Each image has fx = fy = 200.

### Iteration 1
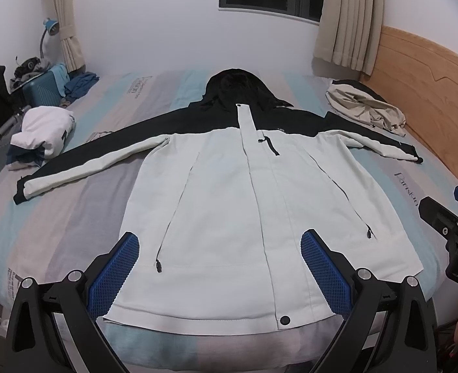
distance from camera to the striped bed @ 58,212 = 33.2 cm
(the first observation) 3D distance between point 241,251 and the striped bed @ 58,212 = 41.0 cm

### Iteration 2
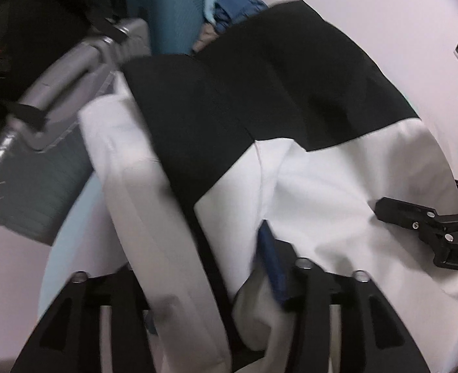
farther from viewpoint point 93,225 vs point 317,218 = Point 93,225
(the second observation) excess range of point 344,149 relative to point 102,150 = 5.8 cm
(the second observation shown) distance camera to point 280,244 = 9.0 cm

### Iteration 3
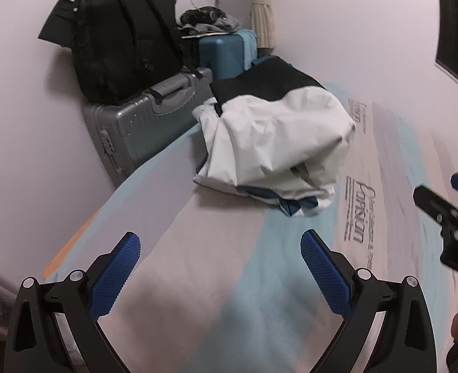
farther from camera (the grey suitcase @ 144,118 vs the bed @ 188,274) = The grey suitcase
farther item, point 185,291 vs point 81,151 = Point 81,151
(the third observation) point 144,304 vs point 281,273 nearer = Point 144,304
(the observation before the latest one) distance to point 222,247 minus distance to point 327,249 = -3.4 cm
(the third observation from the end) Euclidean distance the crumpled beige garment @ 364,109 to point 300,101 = 36.5 cm
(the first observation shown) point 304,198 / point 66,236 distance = 50.4 cm
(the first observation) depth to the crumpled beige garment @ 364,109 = 80.3 cm
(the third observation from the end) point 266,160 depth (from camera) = 49.0 cm
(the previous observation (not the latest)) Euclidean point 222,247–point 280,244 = 2.7 cm
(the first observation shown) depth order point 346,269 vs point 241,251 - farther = Point 241,251
